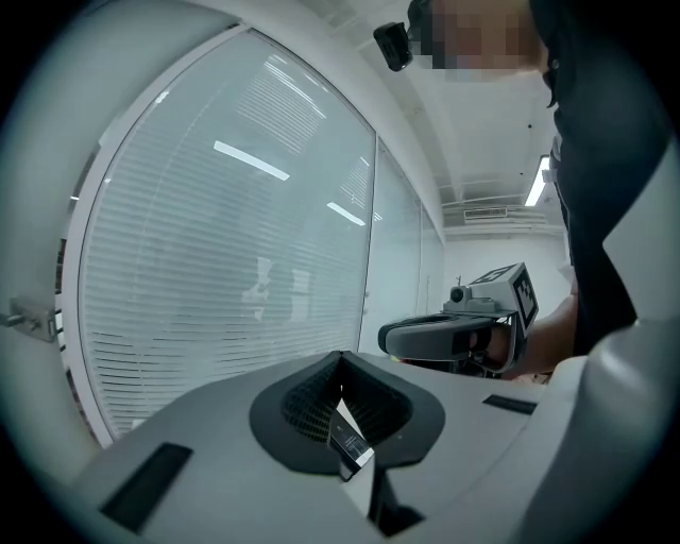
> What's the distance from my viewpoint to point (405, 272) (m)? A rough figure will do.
1.32 m
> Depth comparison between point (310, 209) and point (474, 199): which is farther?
Point (474, 199)
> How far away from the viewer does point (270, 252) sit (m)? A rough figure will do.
0.49 m
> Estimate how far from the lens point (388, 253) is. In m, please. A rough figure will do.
1.07 m
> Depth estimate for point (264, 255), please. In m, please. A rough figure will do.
0.48 m
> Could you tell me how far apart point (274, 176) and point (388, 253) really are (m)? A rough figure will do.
0.83 m
